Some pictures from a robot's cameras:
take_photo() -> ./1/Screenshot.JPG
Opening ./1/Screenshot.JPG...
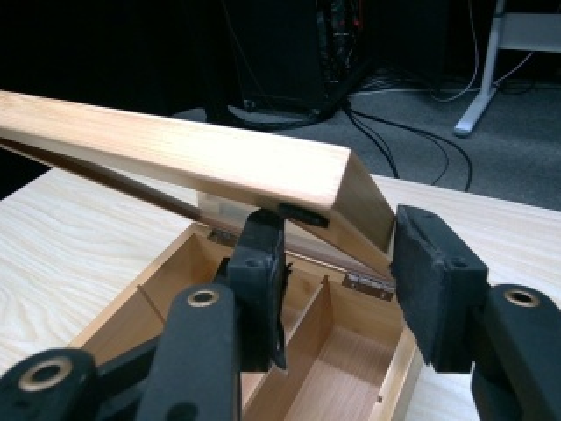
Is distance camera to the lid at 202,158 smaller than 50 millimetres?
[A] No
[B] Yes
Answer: A
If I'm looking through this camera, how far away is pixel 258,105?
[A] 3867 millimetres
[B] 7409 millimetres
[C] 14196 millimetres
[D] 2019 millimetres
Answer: D
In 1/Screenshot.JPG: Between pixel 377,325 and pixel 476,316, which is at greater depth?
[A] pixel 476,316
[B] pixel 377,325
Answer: B
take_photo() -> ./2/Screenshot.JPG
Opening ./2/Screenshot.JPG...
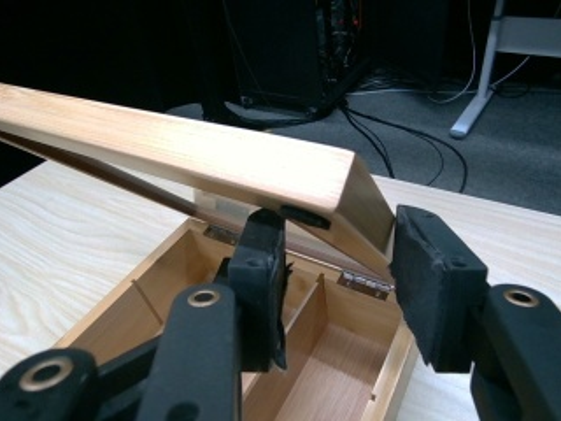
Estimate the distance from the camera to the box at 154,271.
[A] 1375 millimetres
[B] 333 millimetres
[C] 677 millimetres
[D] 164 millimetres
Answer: B
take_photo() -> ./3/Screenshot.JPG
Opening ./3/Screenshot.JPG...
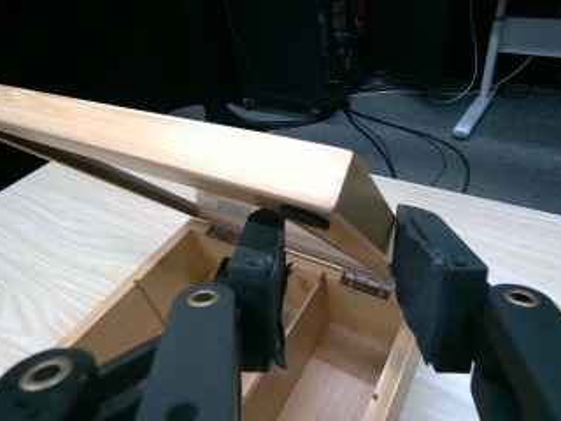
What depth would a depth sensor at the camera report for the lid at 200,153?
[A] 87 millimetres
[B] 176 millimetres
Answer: A
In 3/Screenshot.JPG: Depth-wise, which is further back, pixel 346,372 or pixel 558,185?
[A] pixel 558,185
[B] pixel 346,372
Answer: A
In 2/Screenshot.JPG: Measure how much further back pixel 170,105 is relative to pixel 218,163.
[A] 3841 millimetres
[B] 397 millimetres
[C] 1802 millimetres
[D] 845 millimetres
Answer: C
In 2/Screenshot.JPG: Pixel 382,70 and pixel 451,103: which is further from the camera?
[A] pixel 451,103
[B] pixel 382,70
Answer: B
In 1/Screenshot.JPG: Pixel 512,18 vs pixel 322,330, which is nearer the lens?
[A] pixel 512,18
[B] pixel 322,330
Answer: B
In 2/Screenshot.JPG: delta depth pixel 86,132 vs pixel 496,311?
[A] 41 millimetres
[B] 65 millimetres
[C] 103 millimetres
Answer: A
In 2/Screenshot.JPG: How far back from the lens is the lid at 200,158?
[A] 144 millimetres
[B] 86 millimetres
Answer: B
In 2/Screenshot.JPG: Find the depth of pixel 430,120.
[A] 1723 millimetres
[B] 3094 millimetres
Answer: A
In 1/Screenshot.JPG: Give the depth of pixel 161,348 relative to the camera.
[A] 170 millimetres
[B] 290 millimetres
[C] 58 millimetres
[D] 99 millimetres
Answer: C
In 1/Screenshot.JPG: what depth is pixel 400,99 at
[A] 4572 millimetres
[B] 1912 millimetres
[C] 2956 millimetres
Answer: B
